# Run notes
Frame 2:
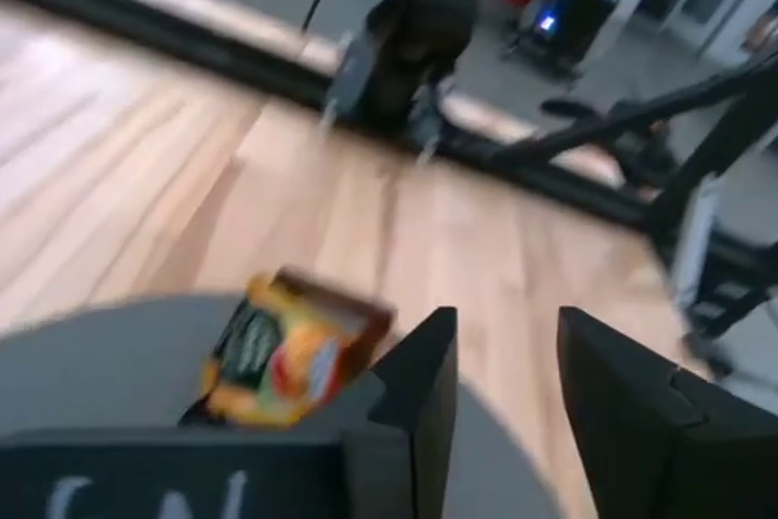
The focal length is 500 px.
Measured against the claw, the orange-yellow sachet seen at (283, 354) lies left.
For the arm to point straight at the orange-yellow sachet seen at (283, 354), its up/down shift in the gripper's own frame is 81 mm down.
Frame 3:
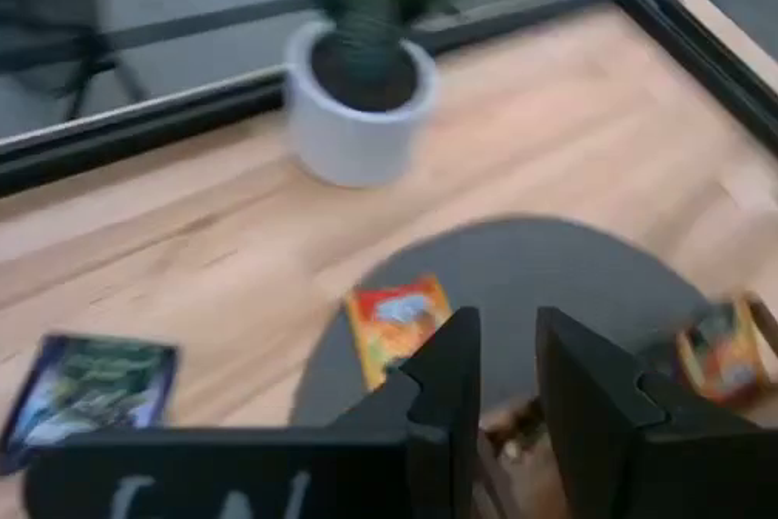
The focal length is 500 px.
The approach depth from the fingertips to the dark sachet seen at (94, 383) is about 115 mm.
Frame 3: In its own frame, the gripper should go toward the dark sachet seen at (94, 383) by 198 mm left and 96 mm down.
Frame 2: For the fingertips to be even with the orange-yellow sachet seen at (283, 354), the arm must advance 118 mm.
